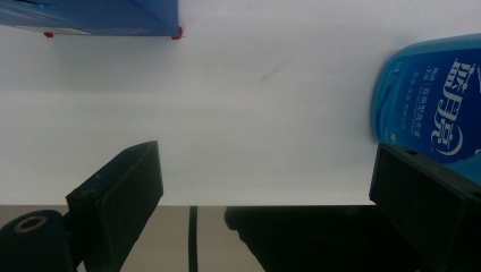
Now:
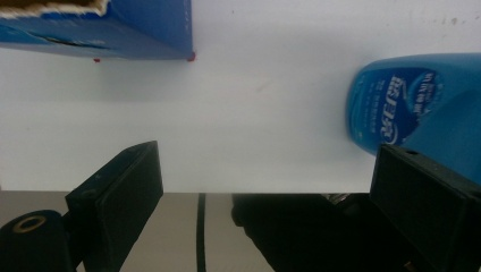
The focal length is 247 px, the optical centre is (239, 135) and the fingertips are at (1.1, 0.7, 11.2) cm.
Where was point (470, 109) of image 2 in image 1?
out of view
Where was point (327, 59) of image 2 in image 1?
[352, 40]
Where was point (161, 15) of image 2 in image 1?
out of view
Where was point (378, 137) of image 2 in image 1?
[425, 143]
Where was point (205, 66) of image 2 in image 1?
[196, 46]
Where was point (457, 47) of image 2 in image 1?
out of view
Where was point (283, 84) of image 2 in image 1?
[295, 71]
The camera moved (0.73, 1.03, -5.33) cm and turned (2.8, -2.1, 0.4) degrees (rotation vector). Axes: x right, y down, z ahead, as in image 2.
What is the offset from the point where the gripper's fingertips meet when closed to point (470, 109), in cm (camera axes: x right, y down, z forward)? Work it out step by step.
Match in image 1: out of view, so can't triangulate
Depth ≈ 13.7 cm
Right of the camera ≈ 13.0 cm
Down from the camera ≈ -1.5 cm
Offset = (right, down, depth) − fingertips = (13.0, -1.5, 13.7) − (1.1, 0.7, 11.2) = (11.9, -2.2, 2.5) cm
Between the fingers? no
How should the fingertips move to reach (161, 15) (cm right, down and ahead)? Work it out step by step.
Match in image 1: out of view, so can't triangulate
Depth ≈ 13.6 cm
Right of the camera = (x − centre x) × depth ÷ focal length = (161 − 239) × 13.6 ÷ 247 = -4.3 cm
Down from the camera = (y − centre y) × depth ÷ focal length = (15 − 135) × 13.6 ÷ 247 = -6.6 cm
Offset = (right, down, depth) − fingertips = (-4.3, -6.6, 13.6) − (1.1, 0.7, 11.2) = (-5.4, -7.3, 2.4) cm
Between the fingers? no
